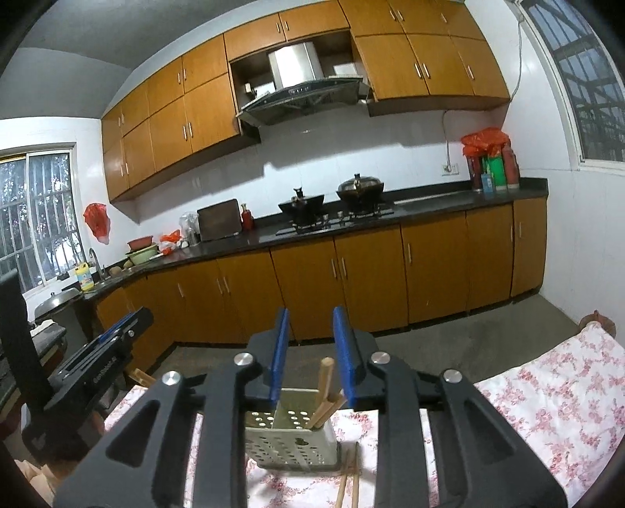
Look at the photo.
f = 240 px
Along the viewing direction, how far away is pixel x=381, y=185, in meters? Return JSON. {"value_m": 1.44}
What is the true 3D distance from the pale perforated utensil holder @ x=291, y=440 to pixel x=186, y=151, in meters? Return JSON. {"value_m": 1.87}
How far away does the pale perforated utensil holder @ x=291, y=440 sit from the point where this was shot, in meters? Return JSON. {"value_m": 0.21}
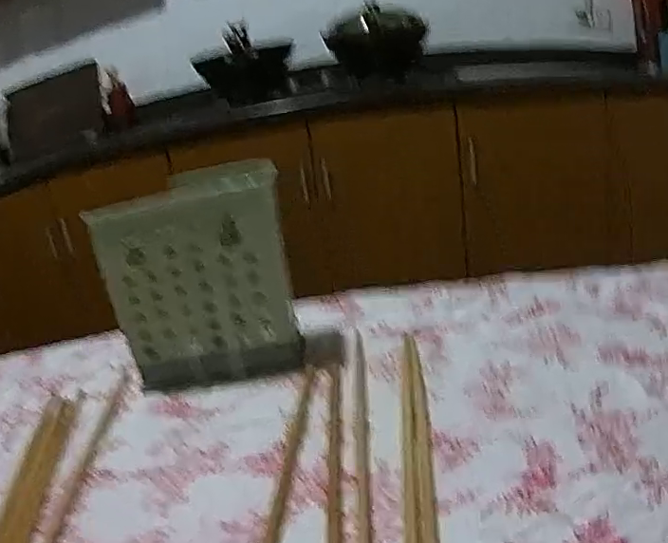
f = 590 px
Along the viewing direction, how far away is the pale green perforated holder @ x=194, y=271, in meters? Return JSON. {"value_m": 0.40}
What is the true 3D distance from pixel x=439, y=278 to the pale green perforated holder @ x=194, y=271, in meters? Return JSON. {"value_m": 1.30}
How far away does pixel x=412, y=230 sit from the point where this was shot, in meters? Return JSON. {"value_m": 1.59}
